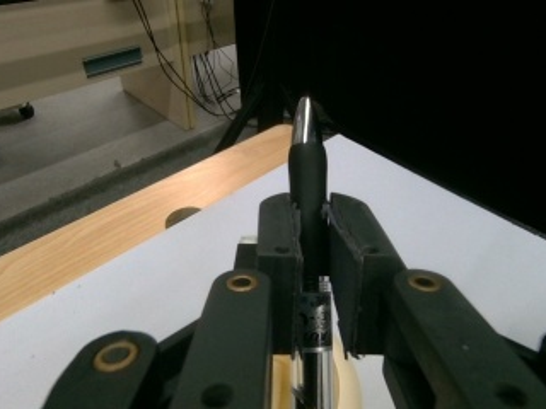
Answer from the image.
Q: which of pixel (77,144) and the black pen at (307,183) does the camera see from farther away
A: pixel (77,144)
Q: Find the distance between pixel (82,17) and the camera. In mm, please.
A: 1217 mm
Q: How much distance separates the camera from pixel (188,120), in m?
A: 1.697 m
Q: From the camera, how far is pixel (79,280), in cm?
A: 33.1 cm
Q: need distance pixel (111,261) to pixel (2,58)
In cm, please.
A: 113.9 cm
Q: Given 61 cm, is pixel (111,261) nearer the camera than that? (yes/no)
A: yes
